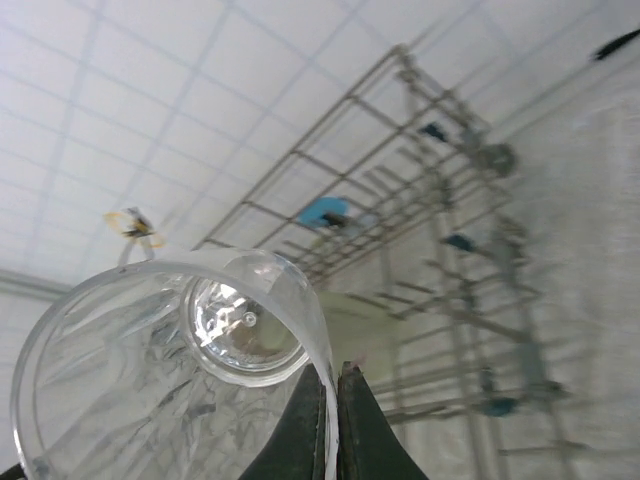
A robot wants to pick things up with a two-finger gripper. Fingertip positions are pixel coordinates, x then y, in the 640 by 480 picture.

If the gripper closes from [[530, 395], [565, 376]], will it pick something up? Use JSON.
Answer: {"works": false, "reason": "slips"}

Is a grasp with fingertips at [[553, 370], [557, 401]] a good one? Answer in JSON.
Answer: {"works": true}

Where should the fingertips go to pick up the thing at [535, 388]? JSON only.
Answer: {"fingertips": [[547, 365], [547, 407]]}

